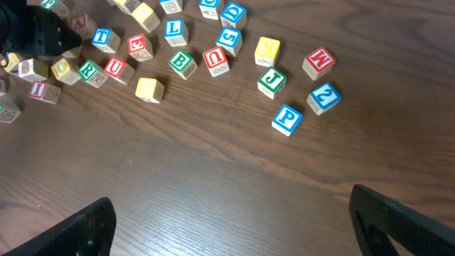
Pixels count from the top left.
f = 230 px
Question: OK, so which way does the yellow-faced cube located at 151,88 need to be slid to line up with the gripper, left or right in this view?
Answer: right

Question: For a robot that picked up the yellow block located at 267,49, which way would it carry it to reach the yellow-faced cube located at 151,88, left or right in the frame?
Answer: left

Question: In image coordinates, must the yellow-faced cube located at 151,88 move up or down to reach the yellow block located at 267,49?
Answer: up

